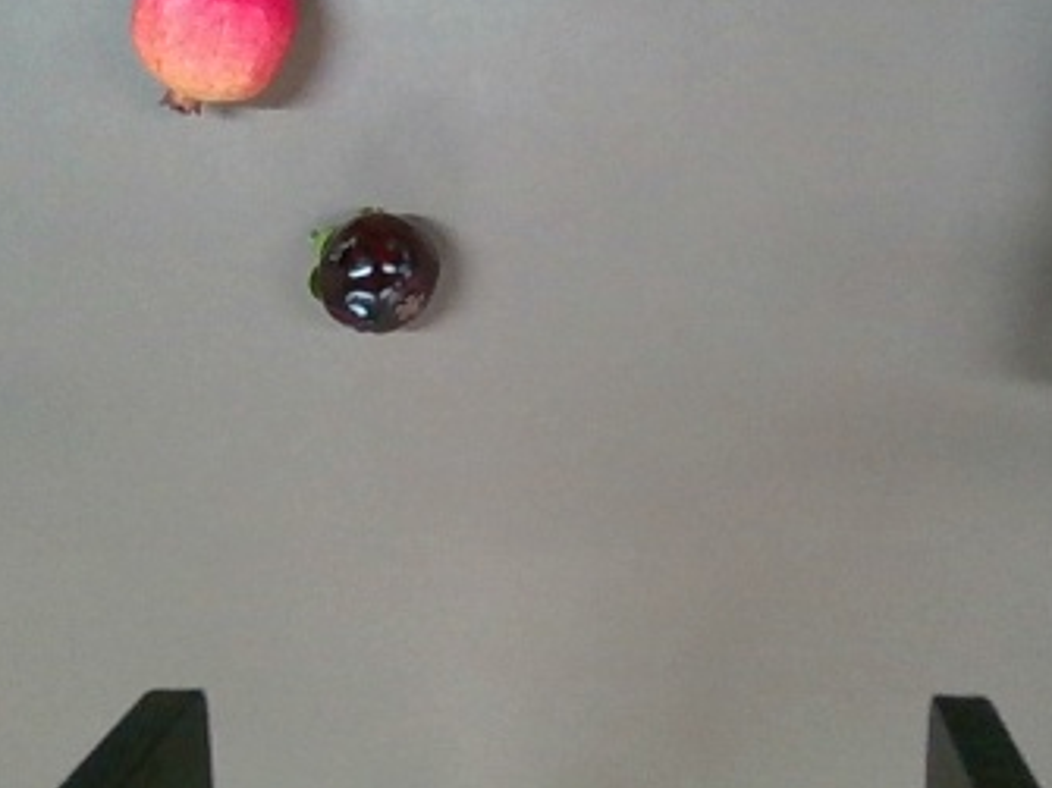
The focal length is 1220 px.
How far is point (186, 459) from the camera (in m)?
0.674
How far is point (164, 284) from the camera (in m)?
0.655
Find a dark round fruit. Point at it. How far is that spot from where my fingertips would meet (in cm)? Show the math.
Where the fingertips would meet: pixel (567, 759), depth ≈ 16.4 cm
Dark round fruit: pixel (378, 262), depth ≈ 59.9 cm
Forward = object depth - fingertip depth = 59.9 - 16.4 = 43.5 cm
Right of the fingertips ≈ -12.0 cm
Down from the fingertips ≈ -8.0 cm
Total distance = sqrt(forward^2 + right^2 + down^2) = sqrt(43.5^2 + (-12.0)^2 + (-8.0)^2) = 45.8 cm
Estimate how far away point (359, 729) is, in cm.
70.0
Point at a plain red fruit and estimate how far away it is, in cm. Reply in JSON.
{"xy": [218, 4], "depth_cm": 55.9}
